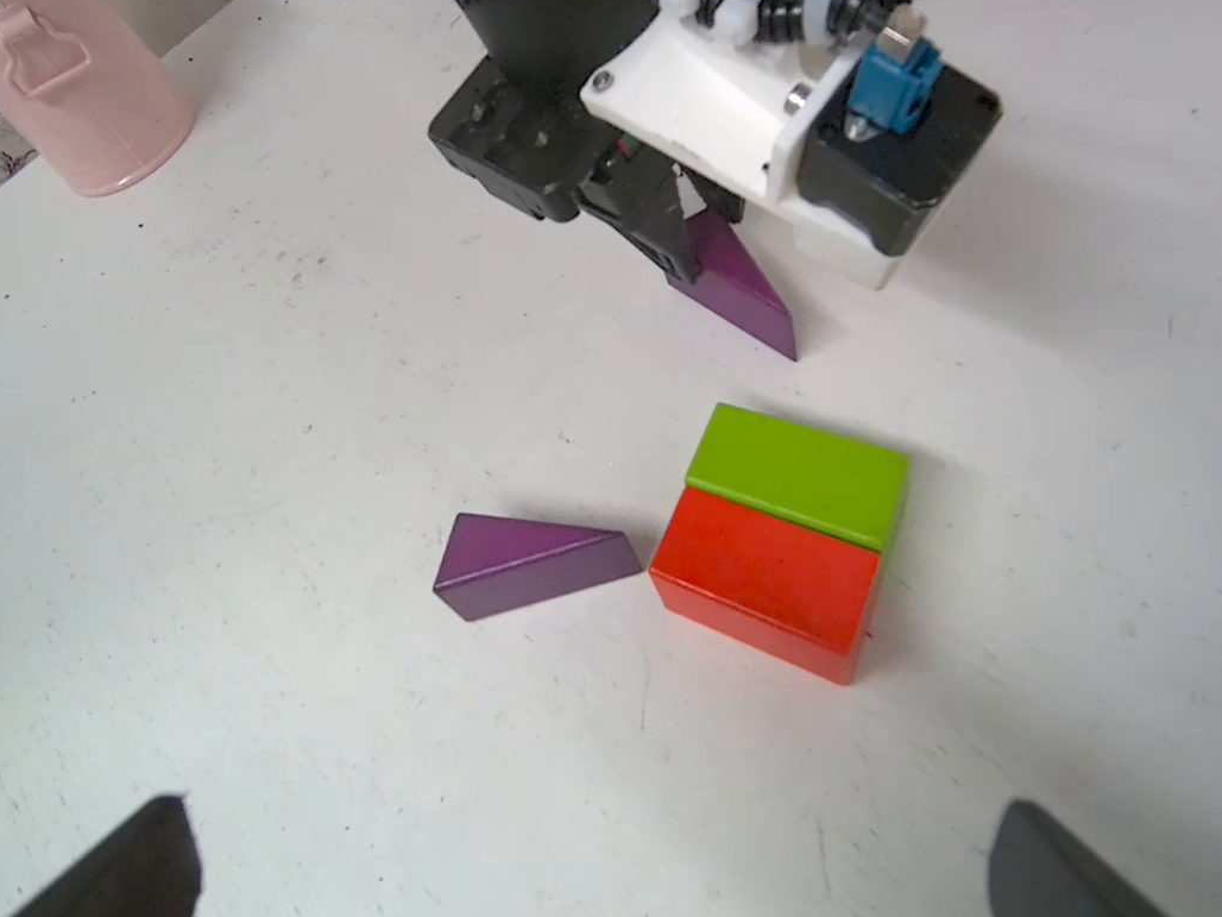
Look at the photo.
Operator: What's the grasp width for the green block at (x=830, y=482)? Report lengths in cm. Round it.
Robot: Just about 3 centimeters.
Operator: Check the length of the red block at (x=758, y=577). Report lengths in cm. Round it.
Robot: It's 6 centimeters long.
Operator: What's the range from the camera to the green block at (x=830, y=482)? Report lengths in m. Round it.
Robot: Its depth is about 0.24 meters.
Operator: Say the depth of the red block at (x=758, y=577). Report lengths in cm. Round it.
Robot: Somewhere near 23 centimeters.
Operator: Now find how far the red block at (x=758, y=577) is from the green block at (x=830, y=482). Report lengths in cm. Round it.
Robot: About 3 centimeters, straight-line.
